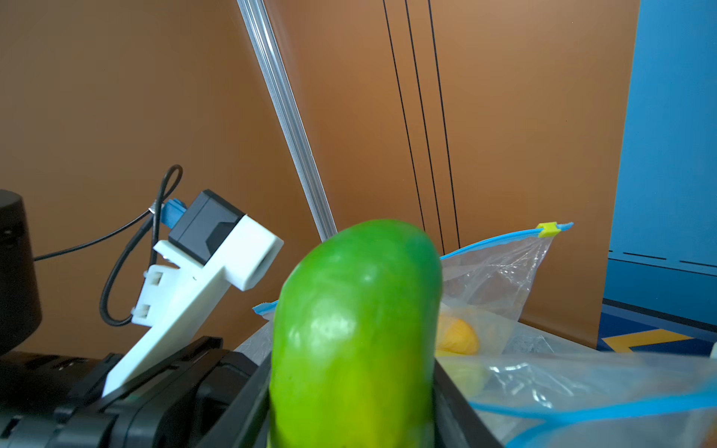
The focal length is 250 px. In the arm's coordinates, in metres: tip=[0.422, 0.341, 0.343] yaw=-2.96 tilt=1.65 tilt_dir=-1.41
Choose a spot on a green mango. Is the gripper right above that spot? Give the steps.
Green mango: pixel (357, 316)
Spot straight below the gripper: (352, 362)
Gap right in the picture ≈ 0.012 m
Gap up in the picture ≈ -0.019 m (measured parallel to the ground, though from here the point appears above the landing spot)
Picture right, in the arm's axes = (cos(yaw), sin(yaw)) = (cos(-2.96), sin(-2.96)) = (-0.984, -0.181)
Picture up, in the arm's axes = (-sin(yaw), cos(yaw)) = (0.181, -0.984)
Move = gap right × picture right + gap up × picture up = 0.012 × (-0.984, -0.181) + (-0.019) × (0.181, -0.984) = (-0.015, 0.017) m
Goal = tip + move = (0.422, 0.341) + (-0.015, 0.017) = (0.407, 0.358) m
Length of the move = √((-0.015)² + 0.017²) = 0.023 m
Lined up (within 0.02 m)? 0.023 ≥ 0.02, so no
